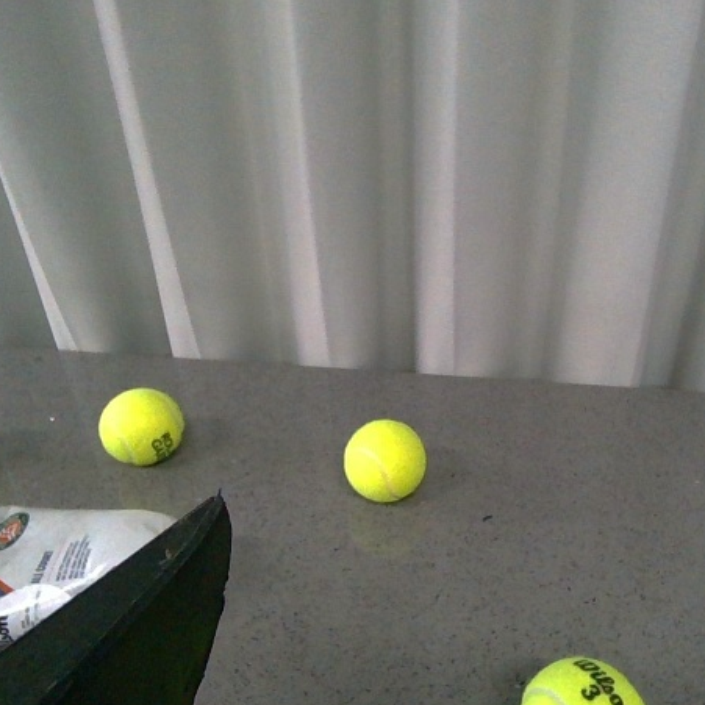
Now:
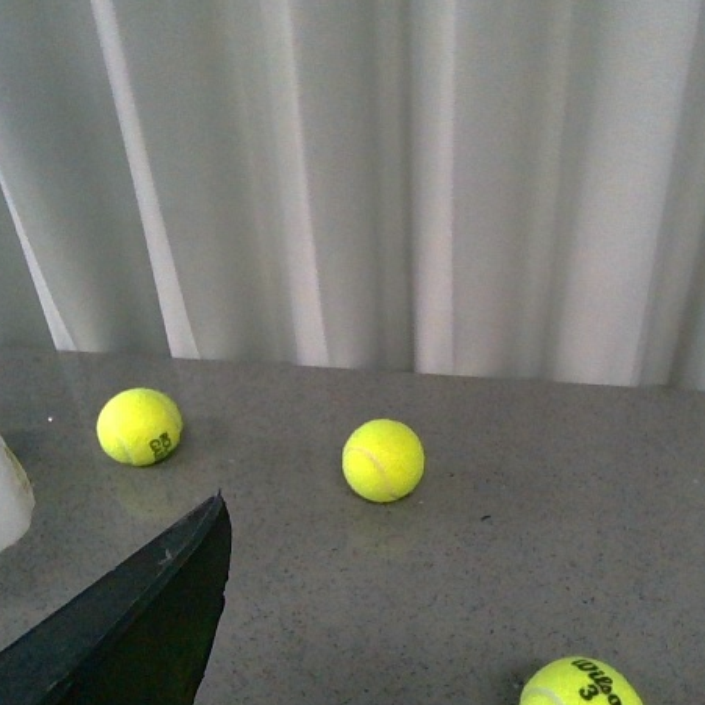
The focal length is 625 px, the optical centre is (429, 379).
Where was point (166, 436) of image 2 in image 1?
[168, 436]
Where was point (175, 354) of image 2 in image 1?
[177, 353]
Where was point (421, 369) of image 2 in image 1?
[423, 370]
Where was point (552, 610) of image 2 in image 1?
[554, 610]
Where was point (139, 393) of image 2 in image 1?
[141, 392]
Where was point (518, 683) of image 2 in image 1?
[520, 683]
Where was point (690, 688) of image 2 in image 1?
[691, 689]
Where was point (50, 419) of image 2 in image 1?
[52, 419]
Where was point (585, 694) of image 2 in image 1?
[587, 695]
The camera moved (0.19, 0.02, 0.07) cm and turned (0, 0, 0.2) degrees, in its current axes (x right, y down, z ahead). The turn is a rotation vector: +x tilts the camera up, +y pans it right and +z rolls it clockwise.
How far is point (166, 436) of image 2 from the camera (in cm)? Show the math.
In image 1: (168, 436)
Lens distortion: small
Without the rotation = (168, 436) rotated by (0, 0, -0.2) degrees = (168, 437)
Disparity in x = 168 - 166 = 2 px, too small to triangulate
Estimated depth ≈ 54.7 cm
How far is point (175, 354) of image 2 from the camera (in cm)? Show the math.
In image 1: (177, 353)
Lens distortion: small
Without the rotation = (177, 353) rotated by (0, 0, -0.2) degrees = (177, 354)
Disparity in x = 177 - 175 = 2 px, too small to triangulate
Estimated depth ≈ 73.7 cm
